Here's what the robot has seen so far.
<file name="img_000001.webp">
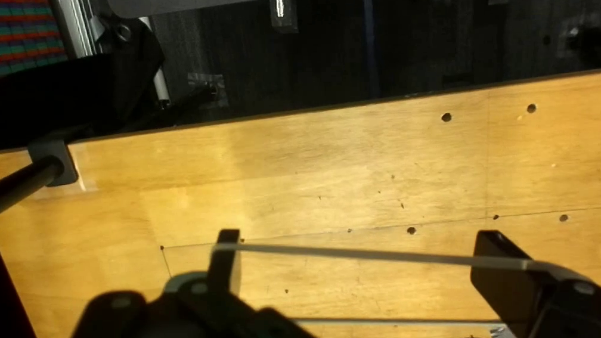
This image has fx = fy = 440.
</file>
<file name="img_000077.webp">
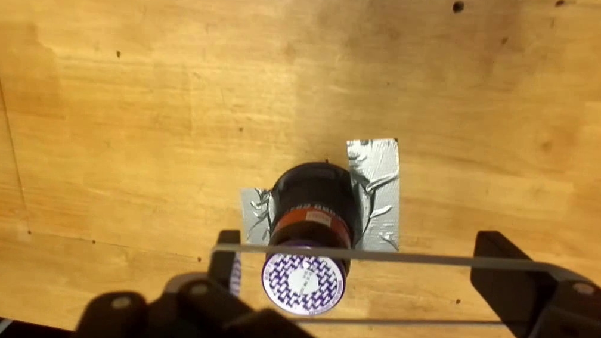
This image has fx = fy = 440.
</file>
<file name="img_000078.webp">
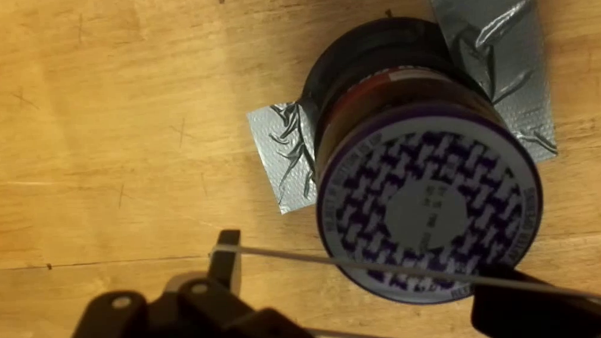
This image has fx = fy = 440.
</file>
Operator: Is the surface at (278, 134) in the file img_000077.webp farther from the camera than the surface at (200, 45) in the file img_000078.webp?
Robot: yes
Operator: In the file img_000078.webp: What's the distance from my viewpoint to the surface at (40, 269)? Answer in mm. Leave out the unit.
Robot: 329
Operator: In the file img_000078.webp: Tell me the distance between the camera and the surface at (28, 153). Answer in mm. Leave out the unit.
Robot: 295
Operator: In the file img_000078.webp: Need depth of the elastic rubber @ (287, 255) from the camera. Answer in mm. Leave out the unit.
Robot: 296
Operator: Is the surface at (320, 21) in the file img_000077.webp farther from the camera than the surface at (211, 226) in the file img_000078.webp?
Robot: yes
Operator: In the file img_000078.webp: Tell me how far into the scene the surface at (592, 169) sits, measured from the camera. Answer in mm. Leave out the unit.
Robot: 259
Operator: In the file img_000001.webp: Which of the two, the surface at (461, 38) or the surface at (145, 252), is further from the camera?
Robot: surface at (461, 38)
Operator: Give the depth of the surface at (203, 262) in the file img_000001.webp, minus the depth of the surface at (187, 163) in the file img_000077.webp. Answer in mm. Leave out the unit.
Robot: 72
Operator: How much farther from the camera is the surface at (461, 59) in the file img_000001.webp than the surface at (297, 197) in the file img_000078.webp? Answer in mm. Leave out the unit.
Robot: 1017
